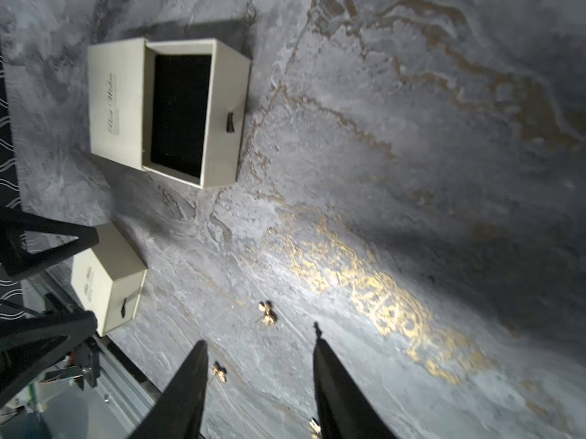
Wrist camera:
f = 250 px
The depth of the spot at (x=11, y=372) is 124 mm.
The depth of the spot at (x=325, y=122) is 135 mm.
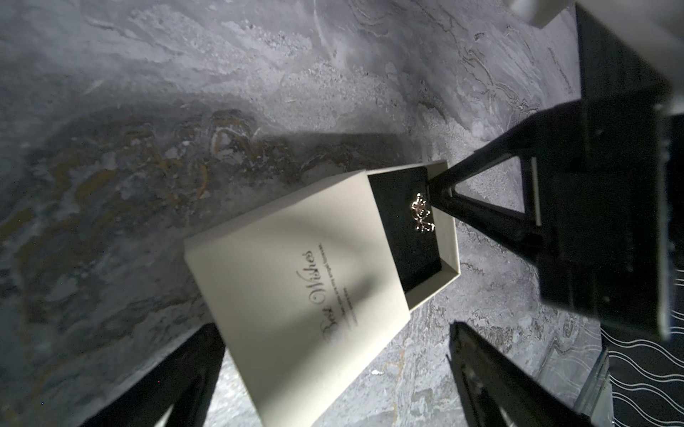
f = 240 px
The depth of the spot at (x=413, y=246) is 170 mm.
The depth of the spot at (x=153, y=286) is 97 mm.
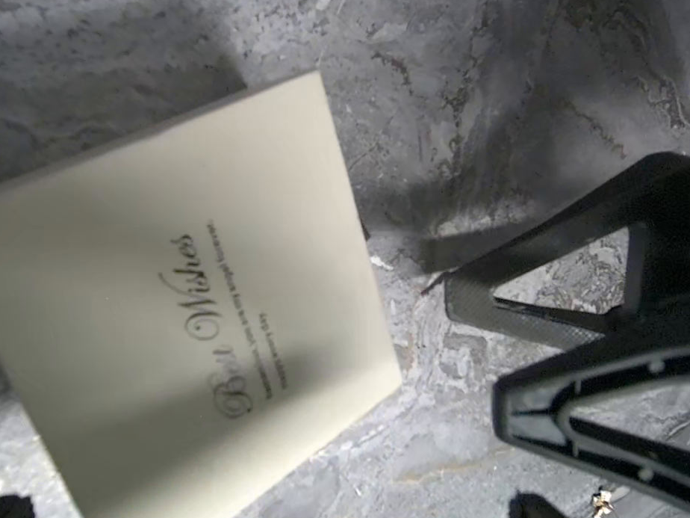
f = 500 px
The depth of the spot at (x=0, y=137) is 101 mm.
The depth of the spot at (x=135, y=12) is 114 mm.
